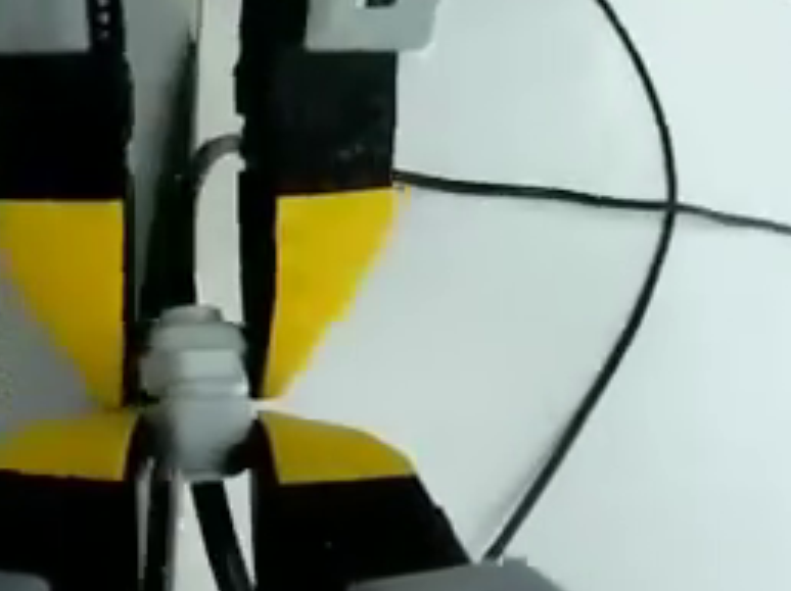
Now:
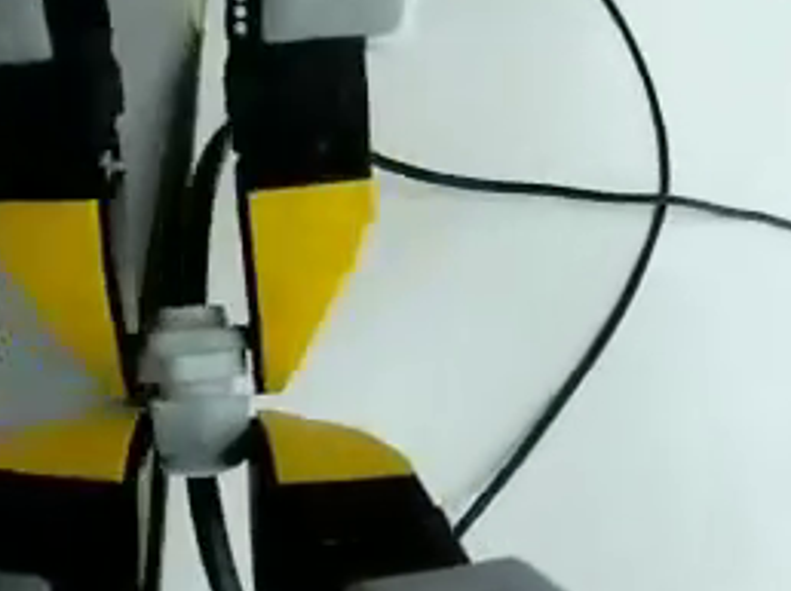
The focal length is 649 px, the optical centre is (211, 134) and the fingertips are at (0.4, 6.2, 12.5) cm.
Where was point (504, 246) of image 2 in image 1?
[510, 250]
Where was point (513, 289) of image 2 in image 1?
[526, 298]
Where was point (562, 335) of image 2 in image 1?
[577, 344]
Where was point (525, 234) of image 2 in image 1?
[532, 238]
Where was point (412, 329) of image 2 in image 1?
[425, 340]
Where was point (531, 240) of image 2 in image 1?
[538, 244]
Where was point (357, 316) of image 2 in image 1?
[363, 320]
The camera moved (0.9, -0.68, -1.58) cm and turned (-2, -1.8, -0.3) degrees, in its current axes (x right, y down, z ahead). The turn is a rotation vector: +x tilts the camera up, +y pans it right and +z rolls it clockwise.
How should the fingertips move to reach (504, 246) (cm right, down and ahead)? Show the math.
In image 1: (510, 250)
Lens distortion: too large to triangulate
Estimated depth ~ 30.8 cm
Right of the camera ~ 15.2 cm
Down from the camera ~ 5.8 cm
From the fingertips = (right, down, depth) - fingertips = (15.2, 5.8, 30.8) - (0.4, 6.2, 12.5) = (14.8, -0.4, 18.3) cm
Is that point where the fingertips would close? no
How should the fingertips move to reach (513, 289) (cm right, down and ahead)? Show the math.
In image 1: (526, 298)
Lens distortion: too large to triangulate
Estimated depth ~ 29.6 cm
Right of the camera ~ 15.3 cm
Down from the camera ~ 7.9 cm
From the fingertips = (right, down, depth) - fingertips = (15.3, 7.9, 29.6) - (0.4, 6.2, 12.5) = (14.9, 1.7, 17.1) cm
Is that point where the fingertips would close? no
